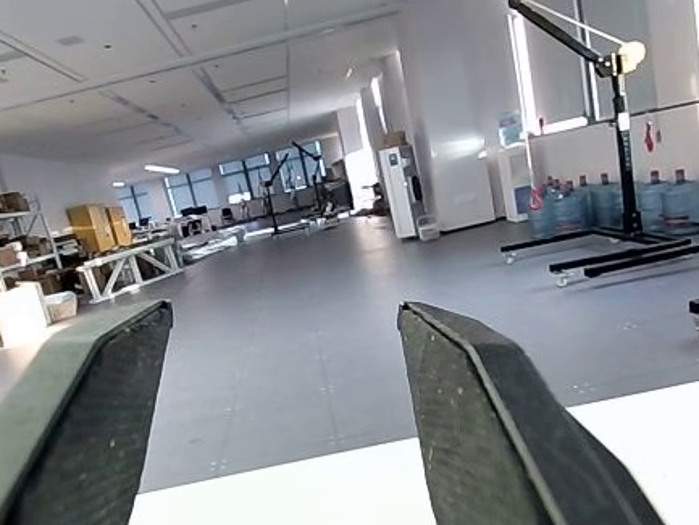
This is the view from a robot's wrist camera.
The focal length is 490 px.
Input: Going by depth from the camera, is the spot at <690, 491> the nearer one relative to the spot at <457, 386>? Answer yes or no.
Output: no
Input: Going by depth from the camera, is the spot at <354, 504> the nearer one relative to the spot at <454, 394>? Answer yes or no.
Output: no
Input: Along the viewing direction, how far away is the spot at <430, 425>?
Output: approximately 8.5 centimetres
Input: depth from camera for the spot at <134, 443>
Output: approximately 7.8 centimetres
